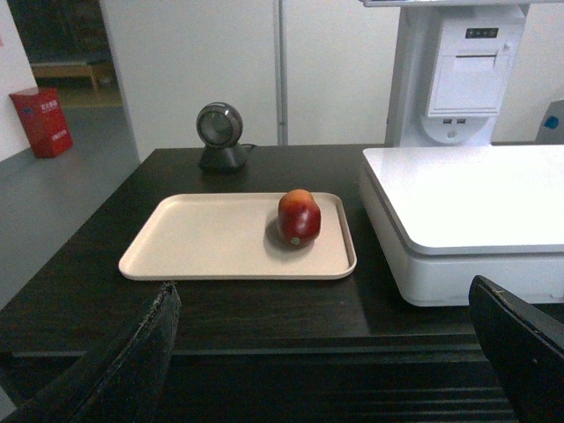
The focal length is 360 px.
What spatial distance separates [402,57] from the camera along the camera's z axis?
0.61 metres

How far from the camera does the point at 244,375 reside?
0.36 metres

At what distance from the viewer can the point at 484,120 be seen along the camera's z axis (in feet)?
2.03

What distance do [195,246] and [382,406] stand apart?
31.1cm

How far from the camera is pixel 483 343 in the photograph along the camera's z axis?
0.09 m

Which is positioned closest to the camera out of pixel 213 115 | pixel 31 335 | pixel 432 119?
pixel 31 335

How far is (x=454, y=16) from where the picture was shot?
0.52 meters

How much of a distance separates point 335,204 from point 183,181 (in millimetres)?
308

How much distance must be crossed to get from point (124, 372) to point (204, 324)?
319 millimetres

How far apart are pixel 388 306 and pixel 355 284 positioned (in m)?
0.05

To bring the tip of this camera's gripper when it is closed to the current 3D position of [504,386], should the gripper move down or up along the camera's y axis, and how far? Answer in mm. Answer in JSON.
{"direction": "down", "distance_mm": 19}

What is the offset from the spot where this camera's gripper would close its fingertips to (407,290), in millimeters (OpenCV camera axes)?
(111, 52, 266)

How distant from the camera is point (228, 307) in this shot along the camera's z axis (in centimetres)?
39.6

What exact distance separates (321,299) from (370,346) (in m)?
0.08

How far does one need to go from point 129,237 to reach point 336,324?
0.34 m

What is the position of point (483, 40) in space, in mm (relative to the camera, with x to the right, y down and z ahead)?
(292, -273, 536)

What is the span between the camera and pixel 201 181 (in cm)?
69.1

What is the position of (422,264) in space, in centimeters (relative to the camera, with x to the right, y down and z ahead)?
(12.8, 4.6, 34.8)

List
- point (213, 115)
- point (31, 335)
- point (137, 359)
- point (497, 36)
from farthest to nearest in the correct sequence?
point (213, 115), point (497, 36), point (31, 335), point (137, 359)

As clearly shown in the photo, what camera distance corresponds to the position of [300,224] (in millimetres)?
463

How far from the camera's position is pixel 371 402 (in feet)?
1.23

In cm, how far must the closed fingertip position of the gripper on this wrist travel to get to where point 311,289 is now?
32.4

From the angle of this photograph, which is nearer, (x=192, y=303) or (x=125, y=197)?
(x=192, y=303)

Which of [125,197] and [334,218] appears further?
[125,197]

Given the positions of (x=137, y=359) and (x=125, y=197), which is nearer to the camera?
(x=137, y=359)

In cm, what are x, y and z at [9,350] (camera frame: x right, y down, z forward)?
(-28.6, 13.3, 35.1)

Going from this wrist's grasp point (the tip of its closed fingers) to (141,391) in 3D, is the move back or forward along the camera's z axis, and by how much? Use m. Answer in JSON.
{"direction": "back", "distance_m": 0.021}
